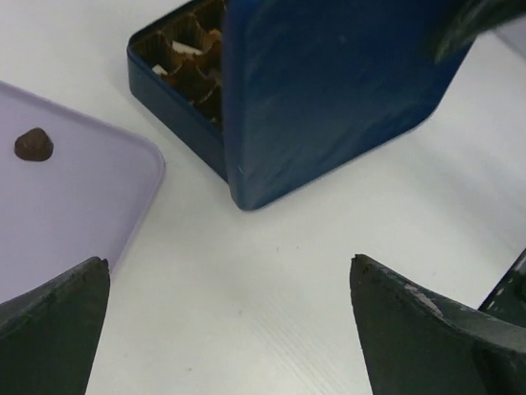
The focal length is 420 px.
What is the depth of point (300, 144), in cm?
26.5
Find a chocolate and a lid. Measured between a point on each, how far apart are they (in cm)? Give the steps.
Chocolate: at (34, 149), depth ≈ 37.6 cm
Lid: at (335, 77), depth ≈ 22.9 cm
Gap in the image plane ≈ 23.9 cm
Depth gap = 37.6 - 22.9 = 14.7 cm
Straight-line distance = √(gap in the image plane² + depth gap²) = √(23.9² + 14.7²) = 28.1 cm
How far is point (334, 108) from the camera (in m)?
0.254
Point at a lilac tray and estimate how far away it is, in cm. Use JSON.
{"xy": [13, 220], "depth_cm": 35.9}
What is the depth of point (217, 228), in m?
0.390
